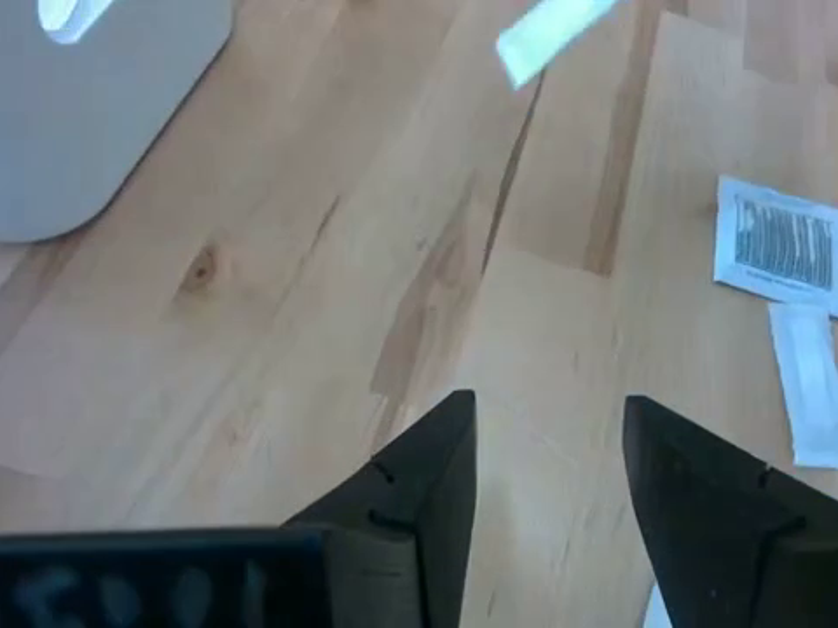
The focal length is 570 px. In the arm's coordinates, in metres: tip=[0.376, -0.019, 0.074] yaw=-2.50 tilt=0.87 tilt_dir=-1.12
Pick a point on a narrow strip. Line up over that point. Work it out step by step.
Narrow strip: at (809, 384)
Where the gripper would land: (491, 487)
Error right in the picture ≈ 0.114 m
Error up in the picture ≈ 0.040 m
Picture right, in the arm's axes = (cos(yaw), sin(yaw)) = (cos(-2.50), sin(-2.50)) = (-0.801, -0.598)
Picture up, in the arm's axes = (-sin(yaw), cos(yaw)) = (0.598, -0.801)
Move = error right · picture right + error up · picture up = 0.114 · (-0.801, -0.598) + 0.040 · (0.598, -0.801) = (-0.067, -0.100) m
New position = tip + move = (0.376, -0.019) + (-0.067, -0.100) = (0.309, -0.119) m
Distance to move = √((-0.067)² + (-0.100)²) = 0.120 m
Lined up before moving (within 0.02 m)? 0.120 ≥ 0.02, so no
